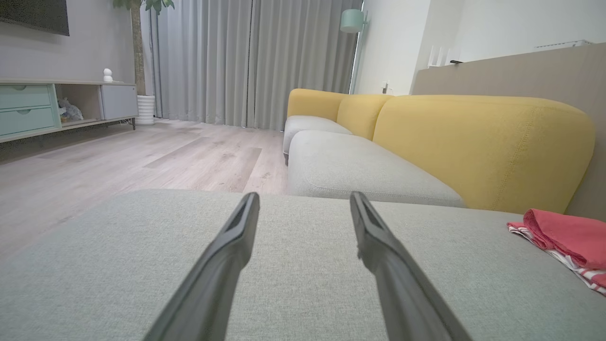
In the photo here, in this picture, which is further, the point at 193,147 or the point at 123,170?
the point at 193,147

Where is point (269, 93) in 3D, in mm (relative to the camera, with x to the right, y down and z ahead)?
(-504, -1309, 3452)

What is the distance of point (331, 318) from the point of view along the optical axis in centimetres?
22.3

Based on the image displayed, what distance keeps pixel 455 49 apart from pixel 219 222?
81.90 inches

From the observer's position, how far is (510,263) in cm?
33.0

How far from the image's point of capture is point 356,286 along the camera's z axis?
261 mm

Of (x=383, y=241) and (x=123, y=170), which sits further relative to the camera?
(x=123, y=170)

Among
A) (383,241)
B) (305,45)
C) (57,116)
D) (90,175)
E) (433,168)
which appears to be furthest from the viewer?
(305,45)

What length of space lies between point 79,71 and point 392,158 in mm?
2860

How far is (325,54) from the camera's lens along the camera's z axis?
3.32 m

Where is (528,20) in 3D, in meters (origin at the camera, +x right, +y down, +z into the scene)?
(1.191, -0.843, 1.131)

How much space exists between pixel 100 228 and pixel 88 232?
0.047 feet

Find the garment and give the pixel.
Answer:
[565, 239]

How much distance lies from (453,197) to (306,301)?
2.269 feet

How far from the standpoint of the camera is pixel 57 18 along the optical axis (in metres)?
1.70

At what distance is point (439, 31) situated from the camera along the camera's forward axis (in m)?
1.65

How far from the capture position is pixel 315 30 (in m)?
3.20

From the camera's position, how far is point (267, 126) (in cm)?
361.6
